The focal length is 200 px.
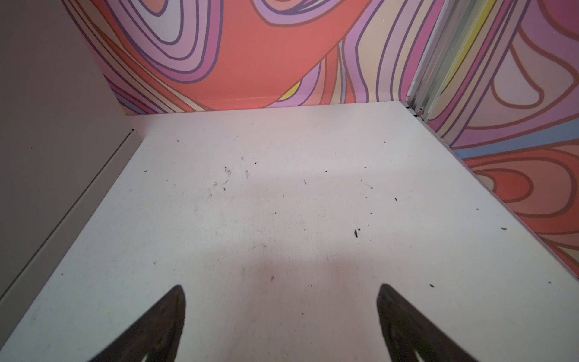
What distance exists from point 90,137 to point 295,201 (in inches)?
9.54

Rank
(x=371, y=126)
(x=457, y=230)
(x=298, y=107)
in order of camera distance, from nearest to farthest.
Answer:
(x=457, y=230), (x=371, y=126), (x=298, y=107)

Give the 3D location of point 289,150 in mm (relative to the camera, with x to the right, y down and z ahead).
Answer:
(16, -40, 291)

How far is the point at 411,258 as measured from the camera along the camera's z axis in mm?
181

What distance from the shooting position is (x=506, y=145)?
0.888 feet

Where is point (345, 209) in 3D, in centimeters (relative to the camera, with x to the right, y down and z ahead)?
(7.3, 3.0, 21.9)

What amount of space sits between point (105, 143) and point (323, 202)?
0.273 m

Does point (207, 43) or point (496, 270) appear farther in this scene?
point (207, 43)

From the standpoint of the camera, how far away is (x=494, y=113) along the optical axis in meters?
0.285

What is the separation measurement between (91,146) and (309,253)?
0.265 meters

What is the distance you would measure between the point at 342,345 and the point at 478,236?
0.545 feet

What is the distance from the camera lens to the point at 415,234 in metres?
0.197

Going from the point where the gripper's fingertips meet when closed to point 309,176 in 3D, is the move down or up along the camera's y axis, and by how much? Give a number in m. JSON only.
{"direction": "up", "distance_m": 0.055}

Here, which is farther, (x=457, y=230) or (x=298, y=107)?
(x=298, y=107)

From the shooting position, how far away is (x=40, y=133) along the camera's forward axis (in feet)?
0.594

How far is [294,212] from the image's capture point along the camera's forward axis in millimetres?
217

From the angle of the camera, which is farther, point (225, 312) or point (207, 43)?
point (207, 43)

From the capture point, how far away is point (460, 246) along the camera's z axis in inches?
7.35

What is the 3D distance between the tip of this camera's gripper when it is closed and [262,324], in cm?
7.6

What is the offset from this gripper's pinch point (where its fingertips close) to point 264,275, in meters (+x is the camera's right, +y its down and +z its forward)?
(-0.010, 0.026, 0.080)

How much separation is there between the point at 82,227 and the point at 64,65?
6.15 inches

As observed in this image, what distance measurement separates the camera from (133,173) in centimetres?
26.6

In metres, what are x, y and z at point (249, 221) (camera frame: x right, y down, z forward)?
(-0.030, 0.040, 0.212)

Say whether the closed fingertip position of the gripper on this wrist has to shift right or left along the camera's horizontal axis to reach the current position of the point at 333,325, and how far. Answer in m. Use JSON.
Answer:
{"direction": "right", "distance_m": 0.042}

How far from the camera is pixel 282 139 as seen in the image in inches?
12.12

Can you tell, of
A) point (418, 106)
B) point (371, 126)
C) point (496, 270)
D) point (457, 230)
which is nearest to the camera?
point (496, 270)

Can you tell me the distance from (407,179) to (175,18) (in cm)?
40.4
